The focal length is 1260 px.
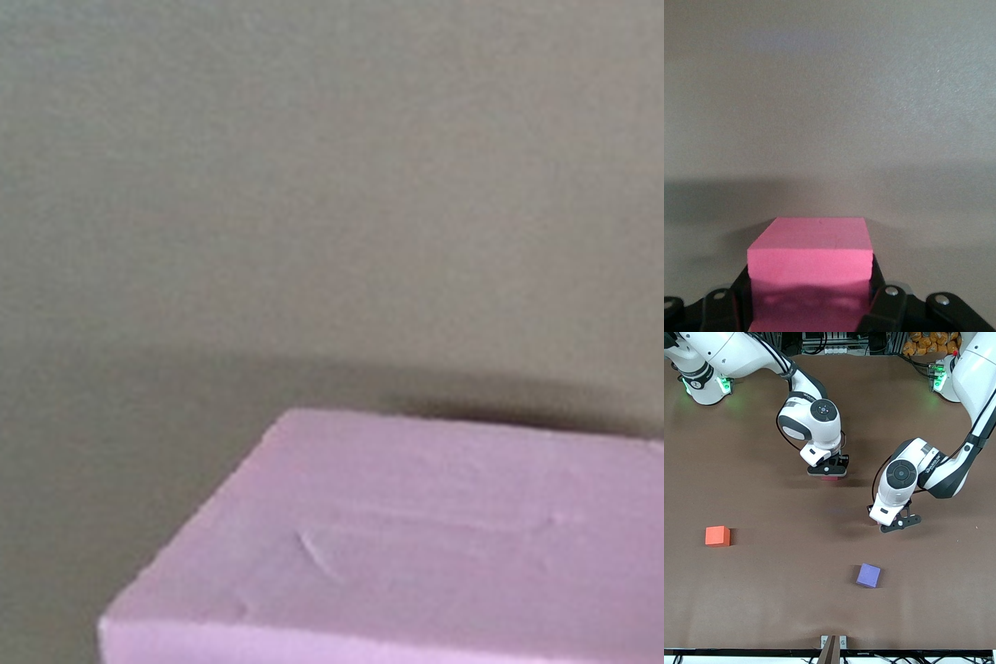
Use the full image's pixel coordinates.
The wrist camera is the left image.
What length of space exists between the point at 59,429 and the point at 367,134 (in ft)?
0.24

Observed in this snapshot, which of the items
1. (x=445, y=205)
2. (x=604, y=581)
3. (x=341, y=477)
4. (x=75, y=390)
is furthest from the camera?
(x=75, y=390)

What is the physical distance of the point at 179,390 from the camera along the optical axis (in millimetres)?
215

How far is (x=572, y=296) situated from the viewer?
0.20 meters

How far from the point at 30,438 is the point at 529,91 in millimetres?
102

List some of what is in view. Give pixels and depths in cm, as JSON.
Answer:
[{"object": "pale pink block", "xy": [442, 574], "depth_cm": 13.1}]

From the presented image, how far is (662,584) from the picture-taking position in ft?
0.42

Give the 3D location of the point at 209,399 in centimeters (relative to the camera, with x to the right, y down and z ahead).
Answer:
(-2.0, 1.1, 21.4)

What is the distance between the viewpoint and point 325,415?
0.18m

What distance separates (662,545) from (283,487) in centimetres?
4.6

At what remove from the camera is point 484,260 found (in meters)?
0.20

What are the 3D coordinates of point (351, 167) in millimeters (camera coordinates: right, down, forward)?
(3, -26, 200)

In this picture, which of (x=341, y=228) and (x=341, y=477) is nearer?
(x=341, y=477)

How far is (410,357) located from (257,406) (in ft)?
0.09

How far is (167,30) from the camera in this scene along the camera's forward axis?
202 millimetres

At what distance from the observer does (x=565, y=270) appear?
0.641 feet

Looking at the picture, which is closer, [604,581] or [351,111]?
[604,581]

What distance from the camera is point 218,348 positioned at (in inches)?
8.33
